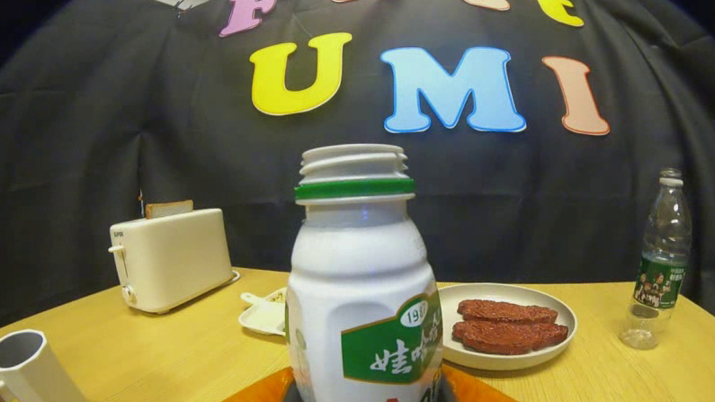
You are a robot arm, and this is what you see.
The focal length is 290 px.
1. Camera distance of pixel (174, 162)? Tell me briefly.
That's 920 mm.
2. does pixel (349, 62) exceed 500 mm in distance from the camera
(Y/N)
Y
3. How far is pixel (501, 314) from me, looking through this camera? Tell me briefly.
About 296 mm.
